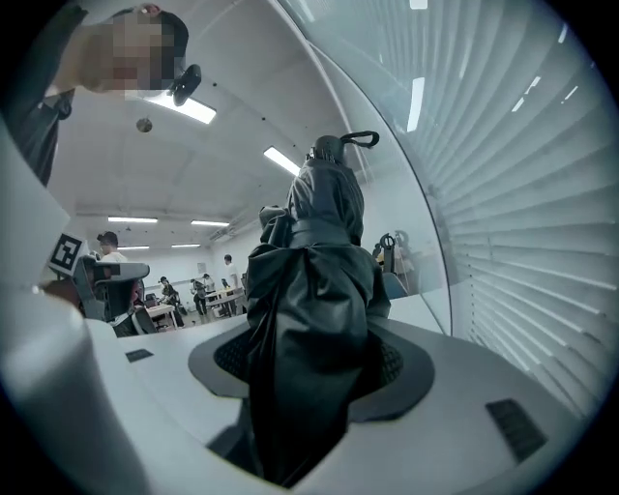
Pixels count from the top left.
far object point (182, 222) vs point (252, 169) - Point (182, 222).
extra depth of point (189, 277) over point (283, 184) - 0.88 m.
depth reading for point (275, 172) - 3.77 m.
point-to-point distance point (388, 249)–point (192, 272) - 7.47 m.
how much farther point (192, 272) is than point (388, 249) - 4.10 m.
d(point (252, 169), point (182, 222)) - 3.34 m.
